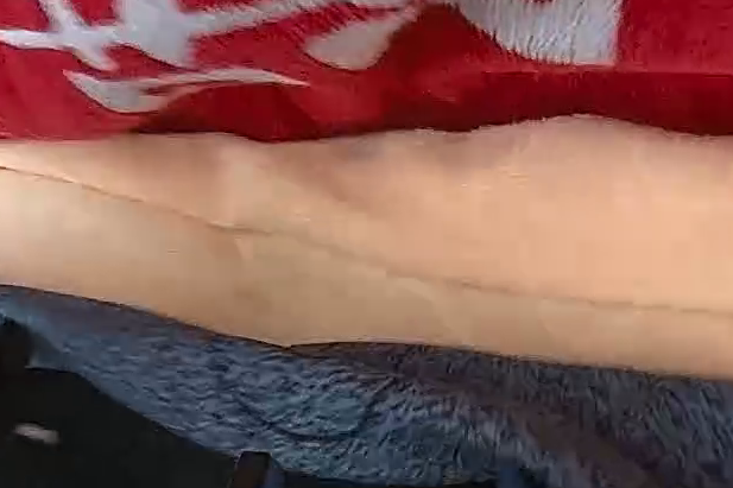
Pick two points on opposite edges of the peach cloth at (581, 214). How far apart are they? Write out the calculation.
True size ≈ 5.2 cm
Edge pixels: (581, 120), (583, 364)
Size in the image = sqrt((583 - 581)^2 + (364 - 120)^2) = 244 px
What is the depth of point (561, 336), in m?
0.150
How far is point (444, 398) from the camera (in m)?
0.144
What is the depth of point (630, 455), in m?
0.131
